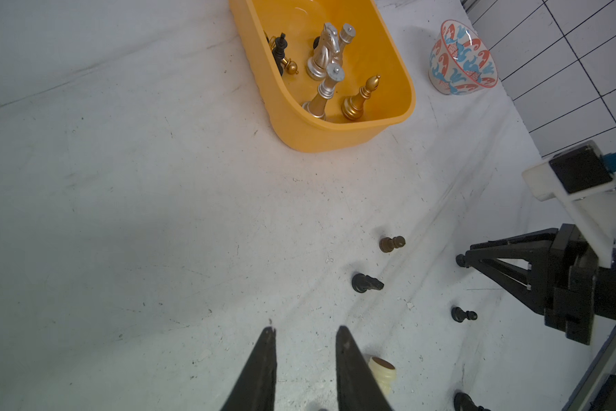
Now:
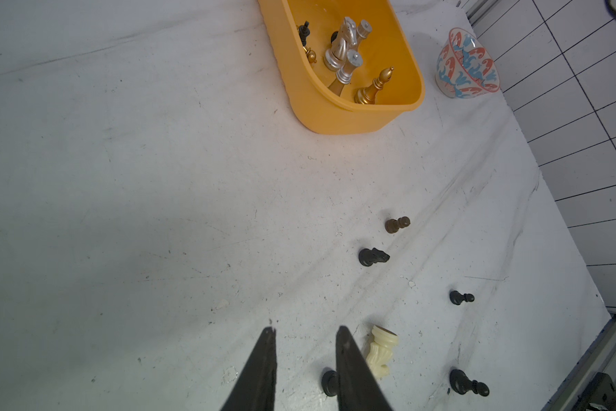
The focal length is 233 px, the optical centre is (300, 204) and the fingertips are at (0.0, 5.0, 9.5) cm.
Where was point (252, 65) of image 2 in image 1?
[228, 84]
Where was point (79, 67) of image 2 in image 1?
[34, 109]
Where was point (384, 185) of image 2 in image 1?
[377, 200]
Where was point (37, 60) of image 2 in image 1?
out of view
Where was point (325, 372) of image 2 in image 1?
out of view
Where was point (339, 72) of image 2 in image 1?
[320, 87]
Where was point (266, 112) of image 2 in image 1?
[245, 135]
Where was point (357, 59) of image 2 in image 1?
[338, 73]
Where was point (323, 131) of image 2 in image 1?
[308, 150]
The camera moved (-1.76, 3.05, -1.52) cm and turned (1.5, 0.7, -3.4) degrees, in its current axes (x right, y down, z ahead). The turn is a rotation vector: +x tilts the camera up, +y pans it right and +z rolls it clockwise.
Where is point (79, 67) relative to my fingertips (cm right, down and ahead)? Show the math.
Same point in image 1: (34, 109)
Lens distortion: small
Corrected for the turn = (34, 109) rotated by (-1.5, -0.7, 3.4) degrees = (36, 99)
Shift in x = 36 - 79 = -43 px
Pixels from centre = 36 - 300 = -264 px
Depth = (focal length * move right - pixels from centre * move ahead) / shift = (233 * (-1.76) - (-264) * (-1.52)) / (-43) = (-410.08 - 401.28) / (-43) = -811.36 / (-43) = 18.9 cm
Right of the camera ~ -18.0 cm
Down from the camera ~ -10.5 cm
From the fingertips = (right, down, depth) - fingertips = (-18.0, -10.5, 18.9) - (0.0, 5.0, 9.5) = (-18.0, -15.5, 9.4) cm
If I closed now, would that point be between the fingertips? no
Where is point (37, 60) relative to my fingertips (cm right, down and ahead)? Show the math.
Same point in image 1: out of view, so can't triangulate
Depth by eye ~ 17.8 cm
Right of the camera ~ -20.2 cm
Down from the camera ~ -10.3 cm
From the fingertips = (right, down, depth) - fingertips = (-20.2, -10.3, 17.8) - (0.0, 5.0, 9.5) = (-20.2, -15.3, 8.3) cm
If I closed now, would that point be between the fingertips? no
